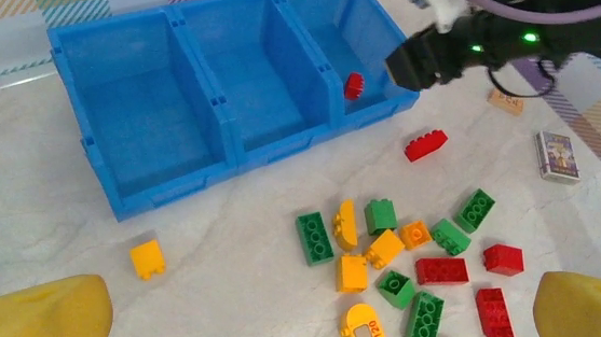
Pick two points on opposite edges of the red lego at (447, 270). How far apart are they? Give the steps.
Actual size ≈ 6.7 cm
Endpoints: (417, 270), (466, 270)
Size in pixels = 466 − 417 = 49 px
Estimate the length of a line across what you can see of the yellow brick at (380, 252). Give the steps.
Actual size ≈ 4.9 cm
Endpoints: (371, 262), (398, 235)
Size in pixels = √((398 − 371)² + (262 − 235)²) = 38 px
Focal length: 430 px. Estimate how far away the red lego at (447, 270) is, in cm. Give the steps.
Distance from the camera = focal length × actual size / size in pixels = 430 × 6.7 / 49 = 58.8 cm
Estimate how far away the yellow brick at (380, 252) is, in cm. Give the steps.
Distance from the camera = focal length × actual size / size in pixels = 430 × 4.9 / 38 = 55.4 cm
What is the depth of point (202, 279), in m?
0.51
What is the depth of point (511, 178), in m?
0.69
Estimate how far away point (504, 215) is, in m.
0.65
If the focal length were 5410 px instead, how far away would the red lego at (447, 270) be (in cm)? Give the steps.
Distance from the camera = focal length × actual size / size in pixels = 5410 × 6.7 / 49 = 739.7 cm
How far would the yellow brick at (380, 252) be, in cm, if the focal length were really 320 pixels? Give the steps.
Distance from the camera = focal length × actual size / size in pixels = 320 × 4.9 / 38 = 41.3 cm
